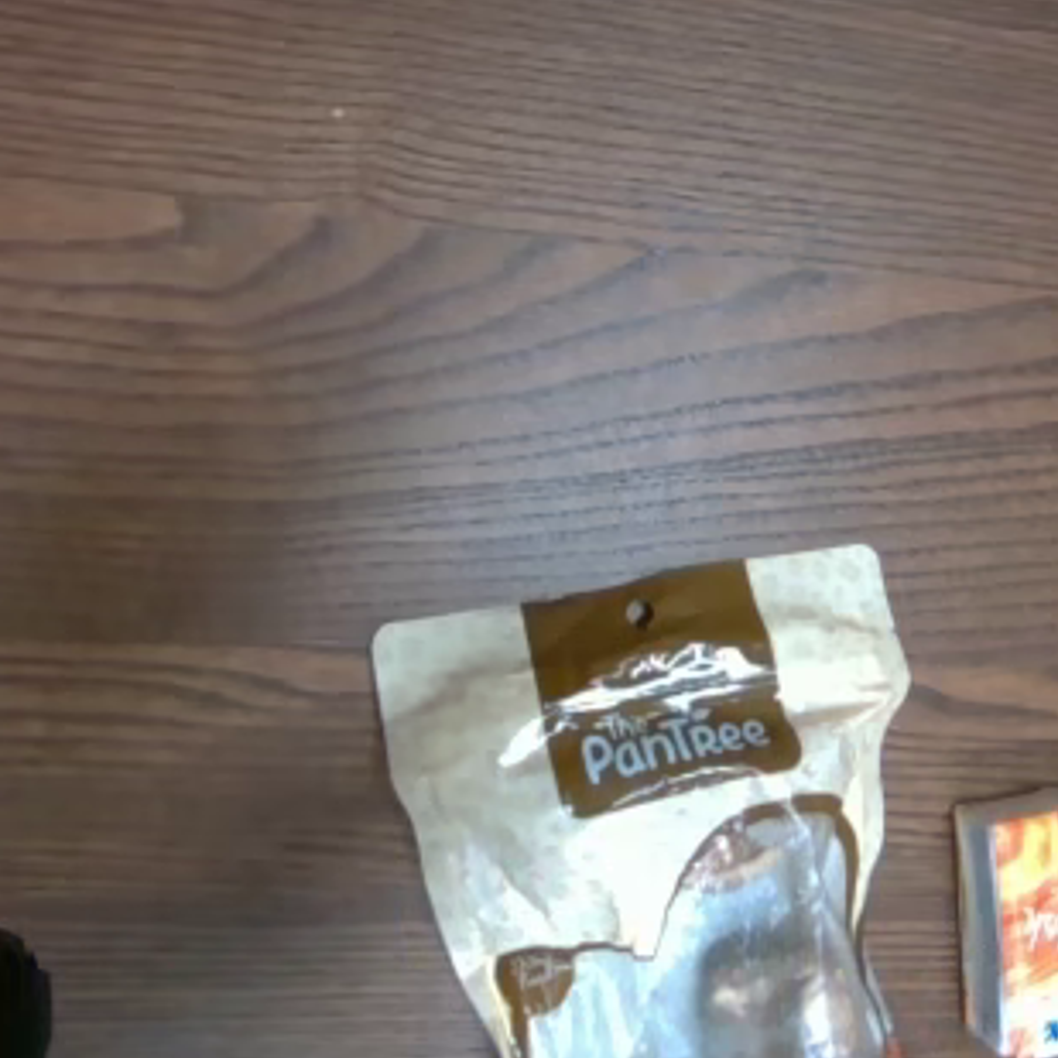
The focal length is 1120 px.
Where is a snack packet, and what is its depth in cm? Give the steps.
Pixel: (631, 724)
Opposite edges: (442, 935), (866, 883)
Span in pixels = sqrt((866 - 442)^2 + (935 - 883)^2) = 427 px
Actual span: about 12.8 cm
Distance from the camera = focal length * actual span / span in pixels = 1120 * 12.8 / 427 = 33.6 cm
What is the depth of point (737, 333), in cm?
33.3
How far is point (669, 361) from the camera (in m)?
0.330
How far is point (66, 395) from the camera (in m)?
0.298
